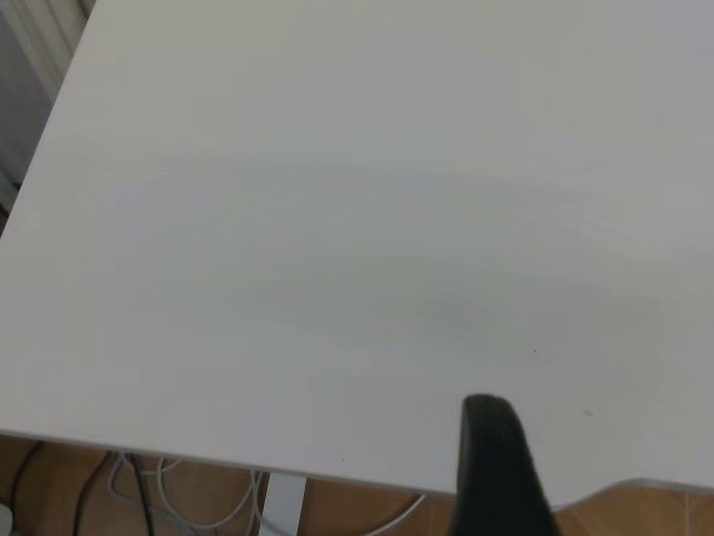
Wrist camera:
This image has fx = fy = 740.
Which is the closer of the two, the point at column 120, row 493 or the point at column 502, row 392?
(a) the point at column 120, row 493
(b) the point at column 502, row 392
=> b
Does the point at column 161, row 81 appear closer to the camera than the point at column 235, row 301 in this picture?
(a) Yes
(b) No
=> b
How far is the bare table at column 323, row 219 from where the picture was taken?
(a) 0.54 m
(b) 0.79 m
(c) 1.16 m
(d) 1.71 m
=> a
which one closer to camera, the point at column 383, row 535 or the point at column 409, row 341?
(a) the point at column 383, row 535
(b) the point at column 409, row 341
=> b
